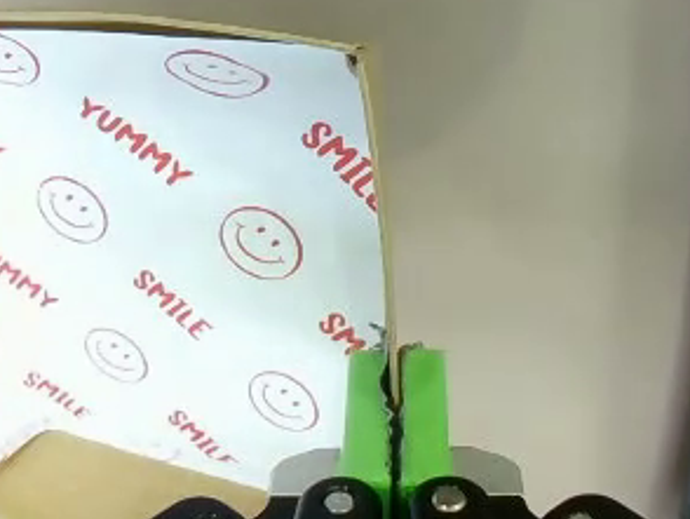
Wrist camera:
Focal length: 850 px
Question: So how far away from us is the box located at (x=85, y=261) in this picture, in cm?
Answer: 16.7

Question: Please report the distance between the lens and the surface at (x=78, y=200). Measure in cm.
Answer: 15.8

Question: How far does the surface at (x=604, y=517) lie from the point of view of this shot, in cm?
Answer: 10.4

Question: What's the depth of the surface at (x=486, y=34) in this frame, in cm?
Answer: 29.3

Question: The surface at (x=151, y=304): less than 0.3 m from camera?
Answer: yes

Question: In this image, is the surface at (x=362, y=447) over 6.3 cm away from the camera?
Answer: yes

